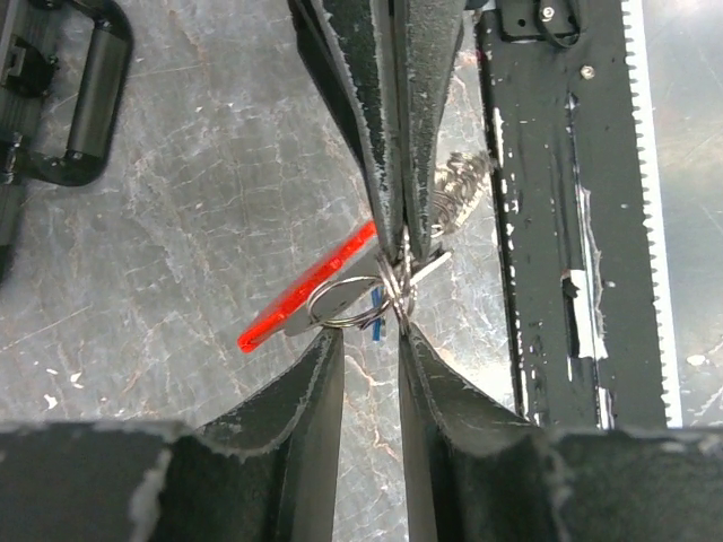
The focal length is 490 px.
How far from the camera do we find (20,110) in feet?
1.096

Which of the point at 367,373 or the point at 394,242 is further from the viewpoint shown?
the point at 367,373

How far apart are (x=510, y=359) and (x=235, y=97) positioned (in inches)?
11.54

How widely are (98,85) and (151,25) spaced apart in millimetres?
65

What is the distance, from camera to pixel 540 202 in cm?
38.0

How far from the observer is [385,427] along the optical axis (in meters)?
0.377

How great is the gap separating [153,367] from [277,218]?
14.6 centimetres

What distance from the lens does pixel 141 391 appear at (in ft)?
1.216

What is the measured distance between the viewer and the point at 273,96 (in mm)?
374

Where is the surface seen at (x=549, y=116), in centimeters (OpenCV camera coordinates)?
(14.9, -12.2, 38.0)

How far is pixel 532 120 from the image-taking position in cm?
38.0

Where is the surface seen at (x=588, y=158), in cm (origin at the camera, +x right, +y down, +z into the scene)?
(17.9, -8.9, 38.0)

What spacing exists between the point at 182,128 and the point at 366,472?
0.978ft

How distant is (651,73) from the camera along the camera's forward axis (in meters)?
0.383

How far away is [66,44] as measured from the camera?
366 millimetres

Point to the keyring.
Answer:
(350, 323)
